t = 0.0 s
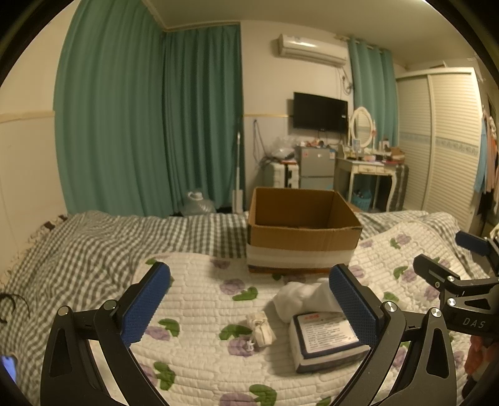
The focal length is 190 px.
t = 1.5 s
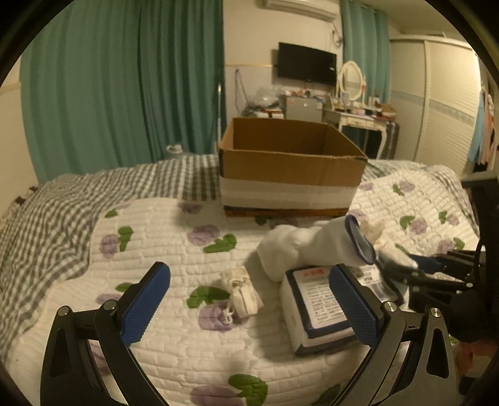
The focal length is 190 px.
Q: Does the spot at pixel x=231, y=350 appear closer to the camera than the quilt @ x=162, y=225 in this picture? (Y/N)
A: Y.
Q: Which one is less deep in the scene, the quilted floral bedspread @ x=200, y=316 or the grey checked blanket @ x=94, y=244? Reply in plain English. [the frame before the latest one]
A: Of the quilted floral bedspread @ x=200, y=316 and the grey checked blanket @ x=94, y=244, nearest the camera position is the quilted floral bedspread.
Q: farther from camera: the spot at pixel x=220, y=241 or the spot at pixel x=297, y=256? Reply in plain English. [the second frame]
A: Between the spot at pixel x=220, y=241 and the spot at pixel x=297, y=256, the one lying at greater depth is the spot at pixel x=220, y=241.
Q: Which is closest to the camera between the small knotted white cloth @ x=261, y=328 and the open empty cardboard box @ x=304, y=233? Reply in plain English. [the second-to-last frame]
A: Of the small knotted white cloth @ x=261, y=328 and the open empty cardboard box @ x=304, y=233, the camera is closer to the small knotted white cloth.
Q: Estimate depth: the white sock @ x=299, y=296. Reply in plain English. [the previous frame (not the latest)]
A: The depth of the white sock @ x=299, y=296 is 25.0 cm.
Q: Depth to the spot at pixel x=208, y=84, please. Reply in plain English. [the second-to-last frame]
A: The z-distance from the camera to the spot at pixel x=208, y=84 is 176.7 cm.
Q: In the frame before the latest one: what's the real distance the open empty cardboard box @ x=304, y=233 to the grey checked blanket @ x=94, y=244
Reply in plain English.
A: Measured point to point, the open empty cardboard box @ x=304, y=233 and the grey checked blanket @ x=94, y=244 are 44.8 cm apart.
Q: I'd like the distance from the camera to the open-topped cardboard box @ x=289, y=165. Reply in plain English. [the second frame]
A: The open-topped cardboard box @ x=289, y=165 has a depth from the camera of 23.3 cm.
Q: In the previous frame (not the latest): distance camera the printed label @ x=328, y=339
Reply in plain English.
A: Measured from the camera, the printed label @ x=328, y=339 is 18.1 cm away.
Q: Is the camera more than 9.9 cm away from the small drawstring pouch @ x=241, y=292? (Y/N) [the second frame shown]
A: Y.
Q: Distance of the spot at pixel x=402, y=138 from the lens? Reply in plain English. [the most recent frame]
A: From where the picture was taken, the spot at pixel x=402, y=138 is about 175.1 cm away.
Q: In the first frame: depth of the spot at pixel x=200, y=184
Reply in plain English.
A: The camera sees the spot at pixel x=200, y=184 at a depth of 217.5 cm.
